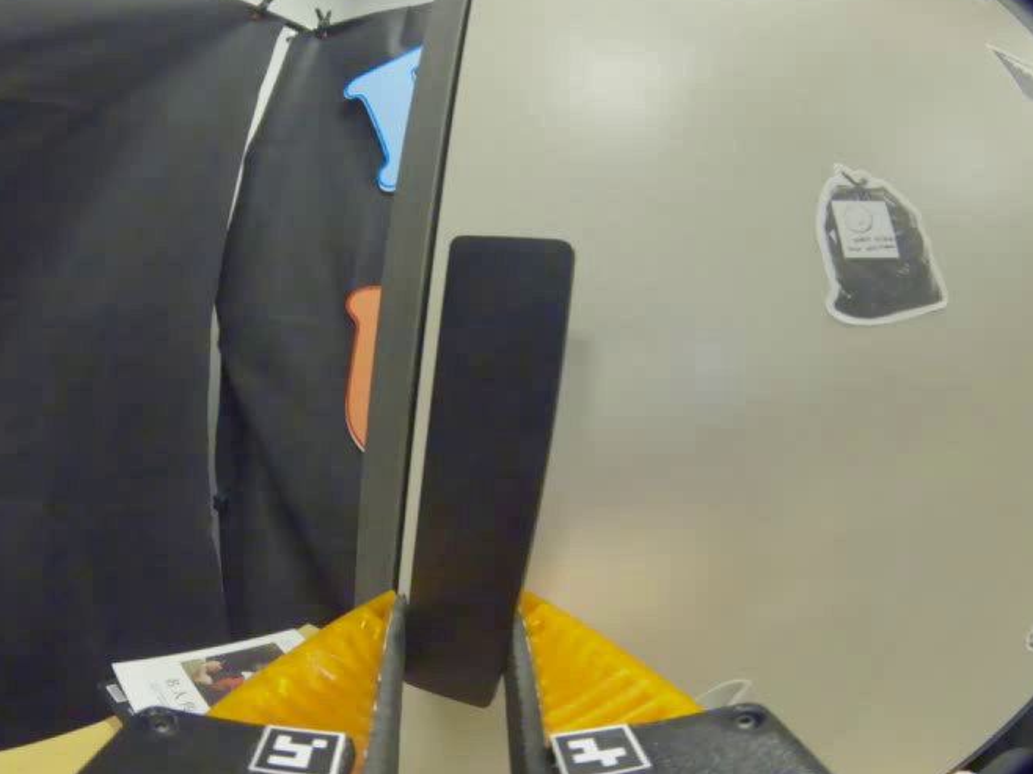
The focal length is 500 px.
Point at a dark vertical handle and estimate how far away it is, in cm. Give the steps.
Position in the image: (496, 377)
Opposite edges: (424, 459), (544, 476)
Size in the image = √((544 - 424)² + (476 - 459)²) = 121 px
Physical size ≈ 3.0 cm
Depth = focal length · physical size / size in the image = 500 · 3.0 / 121 = 12.4 cm
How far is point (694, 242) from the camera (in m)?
0.133
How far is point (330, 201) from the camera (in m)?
0.701
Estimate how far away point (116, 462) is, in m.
0.694
